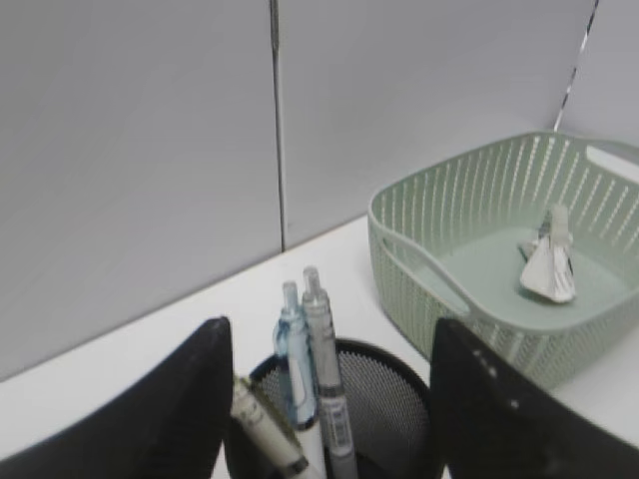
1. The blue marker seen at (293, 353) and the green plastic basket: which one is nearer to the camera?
the blue marker
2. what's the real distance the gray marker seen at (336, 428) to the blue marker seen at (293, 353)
4.0cm
